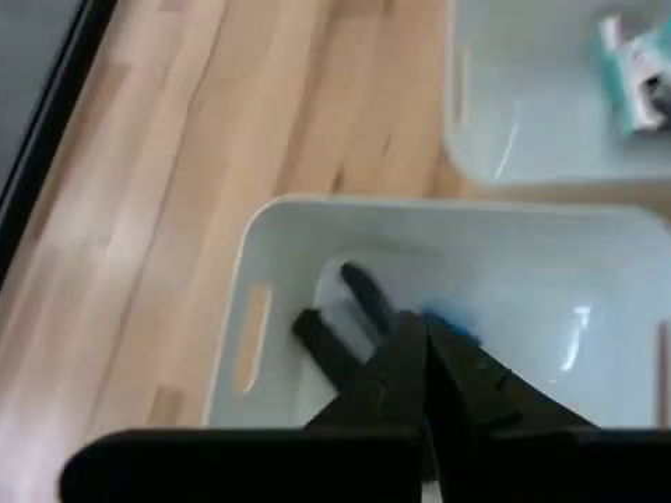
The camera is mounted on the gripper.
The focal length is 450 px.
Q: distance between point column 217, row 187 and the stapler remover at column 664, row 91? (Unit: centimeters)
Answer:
31.3 cm
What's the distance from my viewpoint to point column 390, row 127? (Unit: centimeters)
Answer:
34.3 cm
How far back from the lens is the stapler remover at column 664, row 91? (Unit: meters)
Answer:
0.228 m
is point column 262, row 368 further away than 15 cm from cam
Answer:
yes
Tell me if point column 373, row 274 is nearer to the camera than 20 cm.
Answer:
no
